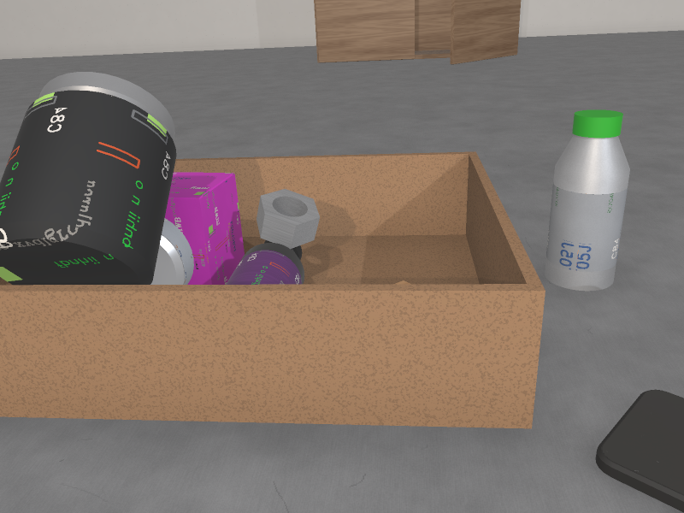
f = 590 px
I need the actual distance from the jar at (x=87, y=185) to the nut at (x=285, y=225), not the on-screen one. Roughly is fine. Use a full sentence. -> The distance separating the jar at (x=87, y=185) and the nut at (x=285, y=225) is roughly 0.13 metres.
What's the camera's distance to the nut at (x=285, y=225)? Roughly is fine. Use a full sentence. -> The range from the camera to the nut at (x=285, y=225) is 0.39 metres.
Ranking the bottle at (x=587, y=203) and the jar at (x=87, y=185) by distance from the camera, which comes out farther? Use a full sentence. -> Between the bottle at (x=587, y=203) and the jar at (x=87, y=185), the one lying at greater depth is the bottle.
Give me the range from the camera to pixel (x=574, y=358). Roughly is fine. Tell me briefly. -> Pixel (x=574, y=358) appears at a camera distance of 0.34 metres.
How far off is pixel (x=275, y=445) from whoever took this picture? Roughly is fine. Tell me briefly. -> The picture puts pixel (x=275, y=445) at a depth of 0.28 metres.
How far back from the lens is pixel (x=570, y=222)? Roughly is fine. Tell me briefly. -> The range from the camera to pixel (x=570, y=222) is 0.40 metres.
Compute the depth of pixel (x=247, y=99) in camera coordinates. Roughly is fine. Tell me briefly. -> The distance between the lens and pixel (x=247, y=99) is 1.37 metres.
